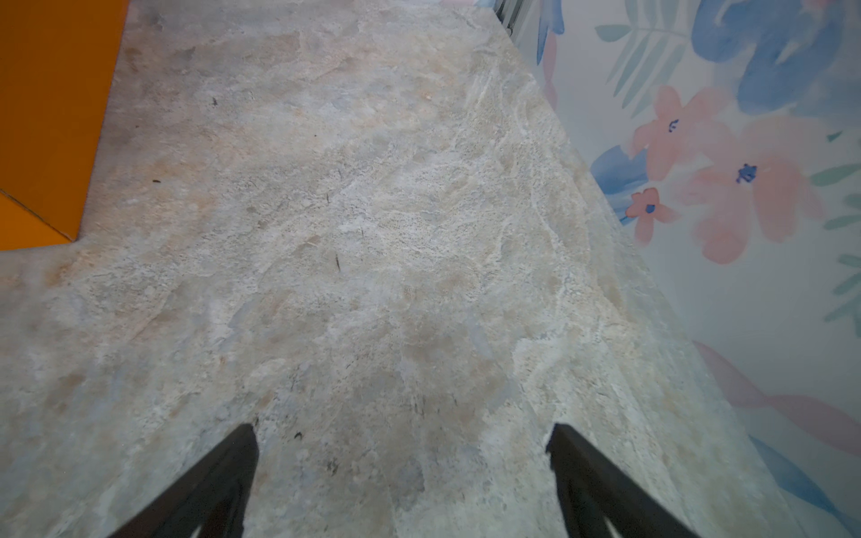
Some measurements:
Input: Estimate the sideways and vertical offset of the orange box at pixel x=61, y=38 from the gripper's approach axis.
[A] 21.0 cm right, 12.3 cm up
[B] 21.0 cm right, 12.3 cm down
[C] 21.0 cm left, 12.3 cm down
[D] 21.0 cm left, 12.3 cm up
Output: D
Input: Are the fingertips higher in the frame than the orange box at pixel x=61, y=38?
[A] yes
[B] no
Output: B
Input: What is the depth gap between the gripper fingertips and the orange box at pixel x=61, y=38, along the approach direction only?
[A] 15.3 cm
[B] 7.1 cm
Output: A
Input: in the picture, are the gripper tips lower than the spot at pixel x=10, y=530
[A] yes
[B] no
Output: B
